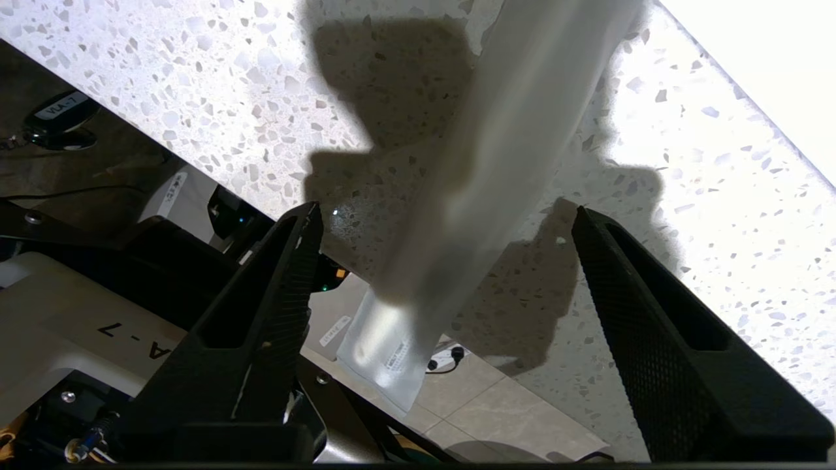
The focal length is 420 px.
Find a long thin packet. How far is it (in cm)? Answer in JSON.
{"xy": [509, 151], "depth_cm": 12.7}
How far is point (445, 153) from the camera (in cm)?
13.5
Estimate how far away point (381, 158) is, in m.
0.141
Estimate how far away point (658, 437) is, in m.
0.081
